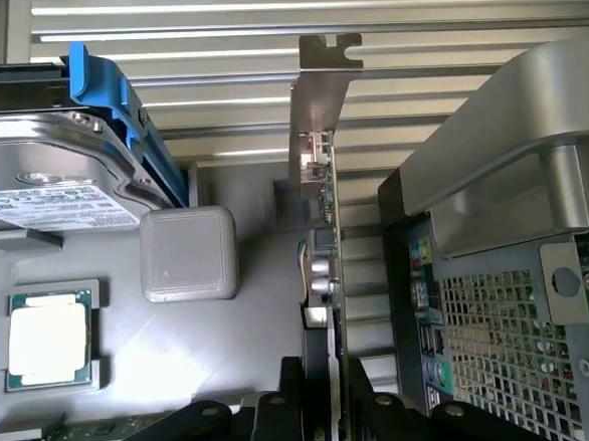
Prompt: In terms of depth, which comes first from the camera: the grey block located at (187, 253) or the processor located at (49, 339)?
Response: Looks like the grey block.

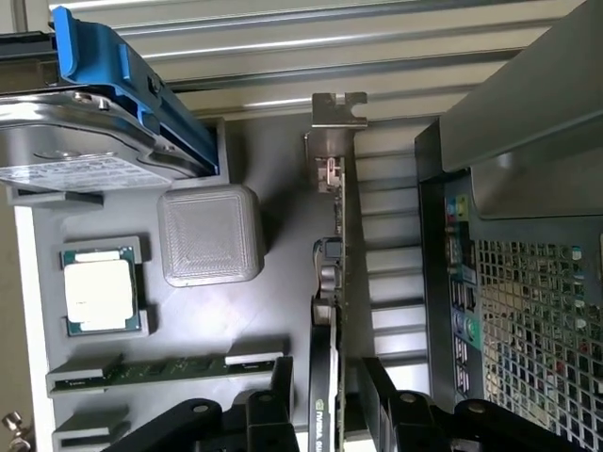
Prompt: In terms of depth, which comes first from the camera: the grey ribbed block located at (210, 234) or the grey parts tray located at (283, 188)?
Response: Looks like the grey ribbed block.

